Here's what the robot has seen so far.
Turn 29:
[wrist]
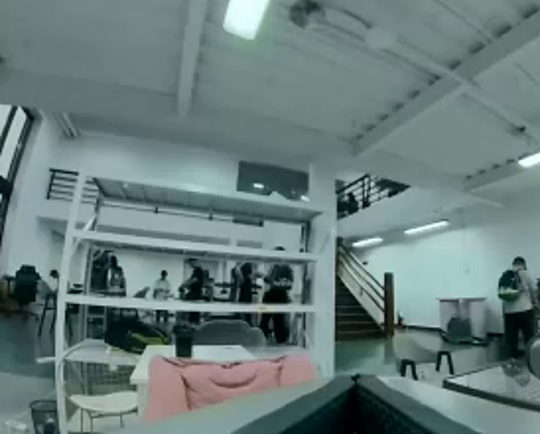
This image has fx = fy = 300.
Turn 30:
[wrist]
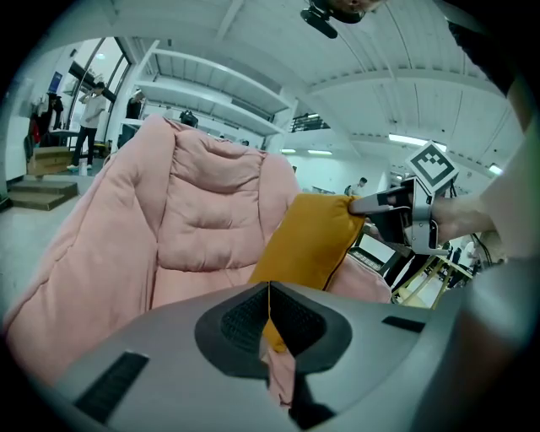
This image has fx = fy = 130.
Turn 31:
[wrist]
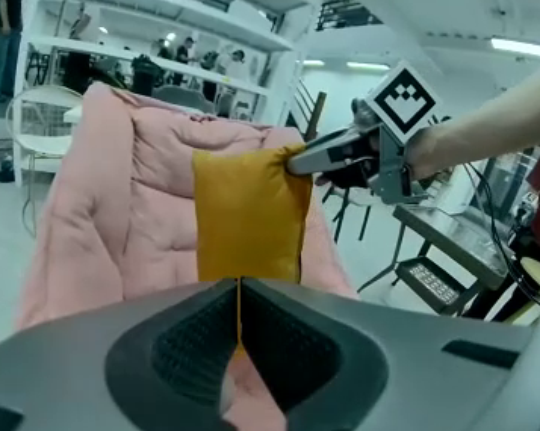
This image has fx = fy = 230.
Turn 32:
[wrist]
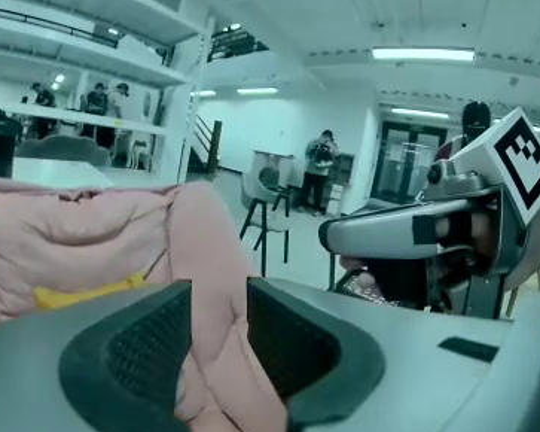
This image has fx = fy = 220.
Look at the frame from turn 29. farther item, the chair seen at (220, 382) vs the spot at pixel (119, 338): The spot at pixel (119, 338)
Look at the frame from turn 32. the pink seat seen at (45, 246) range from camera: 26 centimetres
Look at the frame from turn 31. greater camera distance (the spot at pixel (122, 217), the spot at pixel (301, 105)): The spot at pixel (301, 105)
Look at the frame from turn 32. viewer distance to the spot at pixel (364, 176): 513 centimetres
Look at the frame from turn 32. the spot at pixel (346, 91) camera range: 425 centimetres
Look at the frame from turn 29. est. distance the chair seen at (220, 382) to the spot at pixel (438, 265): 522 centimetres
